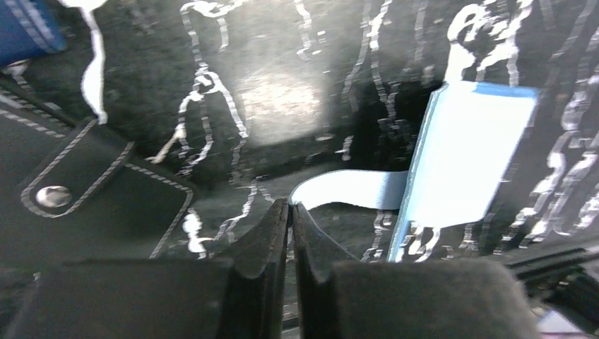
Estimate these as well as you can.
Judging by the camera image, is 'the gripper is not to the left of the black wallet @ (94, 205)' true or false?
true
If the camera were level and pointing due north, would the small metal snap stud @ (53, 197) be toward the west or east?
west
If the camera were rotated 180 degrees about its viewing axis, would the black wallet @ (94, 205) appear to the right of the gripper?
yes
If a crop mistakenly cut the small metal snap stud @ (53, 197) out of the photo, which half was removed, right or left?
left
